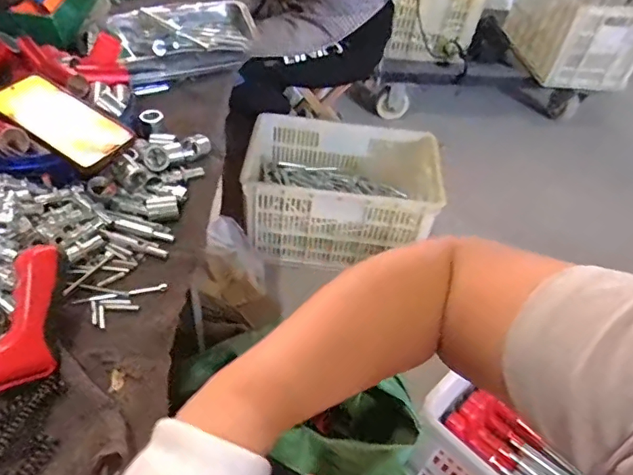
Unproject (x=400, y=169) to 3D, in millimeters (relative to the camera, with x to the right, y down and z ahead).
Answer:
(235, -191, 1457)

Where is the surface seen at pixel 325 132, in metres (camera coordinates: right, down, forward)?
(0.022, -0.294, 1.443)

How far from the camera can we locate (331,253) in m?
1.32

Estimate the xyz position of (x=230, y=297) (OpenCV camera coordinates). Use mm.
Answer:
(-225, 159, 1288)

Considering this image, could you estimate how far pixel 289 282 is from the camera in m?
1.37

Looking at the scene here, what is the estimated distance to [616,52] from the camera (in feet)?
5.92

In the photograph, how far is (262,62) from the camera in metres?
1.39

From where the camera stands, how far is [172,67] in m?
0.78

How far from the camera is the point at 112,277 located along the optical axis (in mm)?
488

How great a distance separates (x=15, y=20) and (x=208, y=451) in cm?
81.7

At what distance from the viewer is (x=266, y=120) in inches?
56.81

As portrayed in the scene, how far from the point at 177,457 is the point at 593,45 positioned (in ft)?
6.55

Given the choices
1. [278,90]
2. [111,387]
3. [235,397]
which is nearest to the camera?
[235,397]

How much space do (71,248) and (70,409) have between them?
0.566 feet

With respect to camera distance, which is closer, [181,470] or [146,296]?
[181,470]

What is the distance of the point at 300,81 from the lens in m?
1.46

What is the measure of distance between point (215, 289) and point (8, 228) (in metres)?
0.80

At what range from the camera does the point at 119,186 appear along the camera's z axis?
0.56 m

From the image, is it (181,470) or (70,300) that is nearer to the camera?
(181,470)

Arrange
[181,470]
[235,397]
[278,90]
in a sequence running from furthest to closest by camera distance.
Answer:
[278,90]
[235,397]
[181,470]

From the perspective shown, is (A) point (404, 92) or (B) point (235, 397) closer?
(B) point (235, 397)

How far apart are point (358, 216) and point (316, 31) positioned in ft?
1.81

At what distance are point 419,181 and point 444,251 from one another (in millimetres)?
1160
